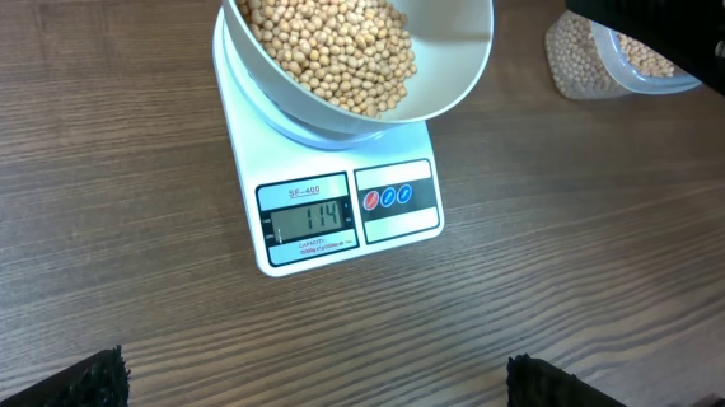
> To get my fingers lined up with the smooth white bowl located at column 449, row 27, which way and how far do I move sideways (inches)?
3.2 in right
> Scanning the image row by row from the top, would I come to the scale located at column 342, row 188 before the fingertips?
Yes
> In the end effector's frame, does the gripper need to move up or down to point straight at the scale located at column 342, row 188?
Down
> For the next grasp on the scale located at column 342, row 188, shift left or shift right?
Right
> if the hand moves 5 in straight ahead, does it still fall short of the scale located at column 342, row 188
Yes
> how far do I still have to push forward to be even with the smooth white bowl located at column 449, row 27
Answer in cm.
24.0 cm
